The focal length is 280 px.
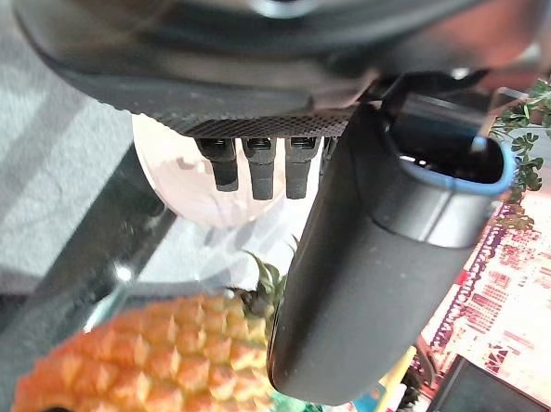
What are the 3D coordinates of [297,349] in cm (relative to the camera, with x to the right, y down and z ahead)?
(0.6, 3.7, 7.1)

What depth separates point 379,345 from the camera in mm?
63

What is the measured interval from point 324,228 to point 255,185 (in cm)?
12.2

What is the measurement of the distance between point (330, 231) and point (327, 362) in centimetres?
3.7

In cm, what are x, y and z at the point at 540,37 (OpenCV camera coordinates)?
(4.0, -2.5, 4.2)

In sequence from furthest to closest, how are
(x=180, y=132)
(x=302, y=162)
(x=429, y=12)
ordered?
1. (x=302, y=162)
2. (x=180, y=132)
3. (x=429, y=12)

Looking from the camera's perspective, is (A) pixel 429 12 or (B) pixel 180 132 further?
(B) pixel 180 132

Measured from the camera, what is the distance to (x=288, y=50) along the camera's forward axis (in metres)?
0.046

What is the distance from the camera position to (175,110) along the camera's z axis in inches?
2.55

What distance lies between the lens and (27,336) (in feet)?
0.730

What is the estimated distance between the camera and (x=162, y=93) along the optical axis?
0.057 m

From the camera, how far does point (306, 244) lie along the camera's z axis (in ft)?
0.211

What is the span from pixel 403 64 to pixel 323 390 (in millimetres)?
81

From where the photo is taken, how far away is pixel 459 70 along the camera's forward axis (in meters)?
0.047

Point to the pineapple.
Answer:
(146, 363)

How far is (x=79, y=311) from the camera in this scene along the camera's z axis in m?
0.248

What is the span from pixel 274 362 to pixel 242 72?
0.077 meters

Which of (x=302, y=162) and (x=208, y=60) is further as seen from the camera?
(x=302, y=162)
